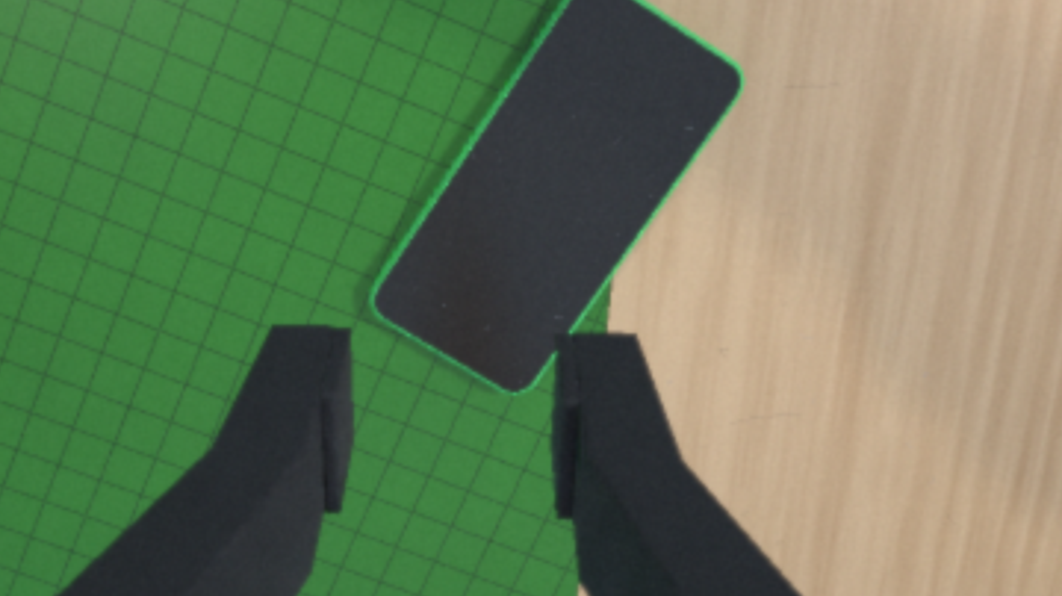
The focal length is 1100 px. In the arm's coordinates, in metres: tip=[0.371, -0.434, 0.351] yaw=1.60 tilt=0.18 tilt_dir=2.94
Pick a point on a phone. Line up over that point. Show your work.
Phone: at (556, 184)
Spot straight below the gripper: (443, 63)
Error right in the picture ~ 0.043 m
Error up in the picture ~ -0.043 m
Picture right, in the arm's axes = (cos(yaw), sin(yaw)) = (cos(1.60), sin(1.60)) = (-0.029, 1.000)
Picture up, in the arm's axes = (-sin(yaw), cos(yaw)) = (-1.000, -0.029)
Move = error right * picture right + error up * picture up = 0.043 * (-0.029, 1.000) + (-0.043) * (-1.000, -0.029) = (0.042, 0.044) m
Target = tip + move = (0.371, -0.434) + (0.042, 0.044) = (0.413, -0.390) m
Length of the move = sqrt(0.042**2 + 0.044**2) = 0.061 m
Already lined up (within 0.02 m)? 0.061 >= 0.02, so no
